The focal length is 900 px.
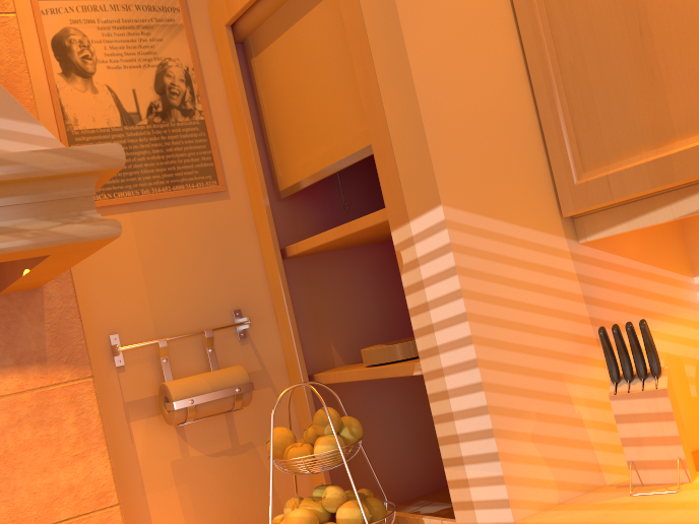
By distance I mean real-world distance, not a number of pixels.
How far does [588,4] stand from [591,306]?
54 centimetres

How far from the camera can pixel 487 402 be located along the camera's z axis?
155cm

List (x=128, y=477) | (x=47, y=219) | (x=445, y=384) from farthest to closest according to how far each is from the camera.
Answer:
(x=128, y=477), (x=445, y=384), (x=47, y=219)

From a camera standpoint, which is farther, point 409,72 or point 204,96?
point 204,96

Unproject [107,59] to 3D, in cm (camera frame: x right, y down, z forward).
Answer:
(-55, -46, 204)

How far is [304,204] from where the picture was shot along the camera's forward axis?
7.36ft

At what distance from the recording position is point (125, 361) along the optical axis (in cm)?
194

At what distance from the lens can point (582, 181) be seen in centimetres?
165

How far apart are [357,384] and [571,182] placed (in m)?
0.82

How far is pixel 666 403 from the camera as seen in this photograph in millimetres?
1553

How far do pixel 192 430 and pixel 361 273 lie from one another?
60cm

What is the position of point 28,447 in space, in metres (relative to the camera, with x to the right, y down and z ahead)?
(-0.61, 0.35, 1.67)

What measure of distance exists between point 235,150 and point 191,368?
54cm

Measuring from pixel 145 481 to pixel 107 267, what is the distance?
1.56ft

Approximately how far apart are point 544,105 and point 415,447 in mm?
988

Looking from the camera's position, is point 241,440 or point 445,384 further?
point 241,440

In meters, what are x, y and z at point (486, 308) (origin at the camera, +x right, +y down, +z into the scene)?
(0.24, 0.08, 1.58)

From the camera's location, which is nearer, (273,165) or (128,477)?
(128,477)

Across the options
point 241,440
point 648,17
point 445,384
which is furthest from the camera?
point 241,440

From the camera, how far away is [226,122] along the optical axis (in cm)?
217

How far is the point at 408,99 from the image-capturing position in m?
1.60

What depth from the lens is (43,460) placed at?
1.68m

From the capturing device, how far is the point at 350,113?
188cm
